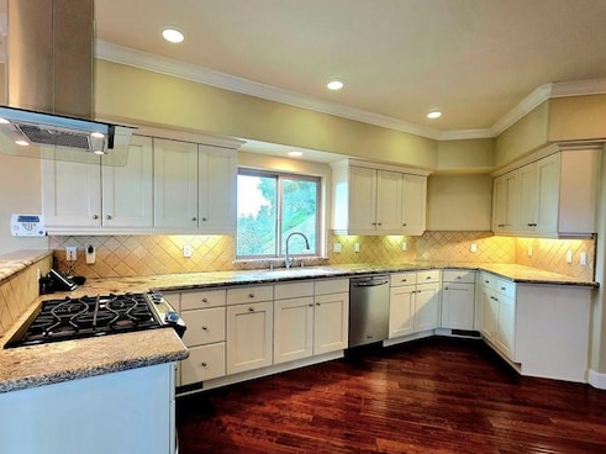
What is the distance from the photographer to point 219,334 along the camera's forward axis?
2754mm

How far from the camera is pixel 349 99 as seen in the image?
3537mm

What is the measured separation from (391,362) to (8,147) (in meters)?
3.69

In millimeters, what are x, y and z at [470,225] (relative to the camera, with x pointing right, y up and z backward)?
(2324, 15, -4852)

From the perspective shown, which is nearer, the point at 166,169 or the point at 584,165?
the point at 166,169

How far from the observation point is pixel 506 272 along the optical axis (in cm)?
388

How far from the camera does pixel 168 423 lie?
1.18 m

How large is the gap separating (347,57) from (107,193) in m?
2.14

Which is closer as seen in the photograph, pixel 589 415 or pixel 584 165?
pixel 589 415

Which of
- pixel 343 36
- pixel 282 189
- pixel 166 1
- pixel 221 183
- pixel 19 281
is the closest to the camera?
pixel 19 281

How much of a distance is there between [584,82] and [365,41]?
2128mm

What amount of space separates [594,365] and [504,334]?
0.71m

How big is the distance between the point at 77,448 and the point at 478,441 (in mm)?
2402

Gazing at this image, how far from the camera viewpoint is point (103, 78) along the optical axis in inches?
95.6

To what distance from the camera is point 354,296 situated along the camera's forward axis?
12.0 ft

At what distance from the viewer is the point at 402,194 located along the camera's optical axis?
4.50 metres

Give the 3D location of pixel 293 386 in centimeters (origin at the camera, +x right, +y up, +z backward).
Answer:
(-10, -145, -296)

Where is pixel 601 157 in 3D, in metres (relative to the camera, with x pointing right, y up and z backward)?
(2.70, 0.62, -3.26)

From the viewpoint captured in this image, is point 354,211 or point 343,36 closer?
point 343,36

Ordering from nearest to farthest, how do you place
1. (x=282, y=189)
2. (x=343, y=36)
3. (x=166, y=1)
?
(x=166, y=1), (x=343, y=36), (x=282, y=189)

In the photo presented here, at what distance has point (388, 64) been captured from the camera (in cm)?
280

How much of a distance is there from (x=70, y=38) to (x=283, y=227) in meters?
2.70

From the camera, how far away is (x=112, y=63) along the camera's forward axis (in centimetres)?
246
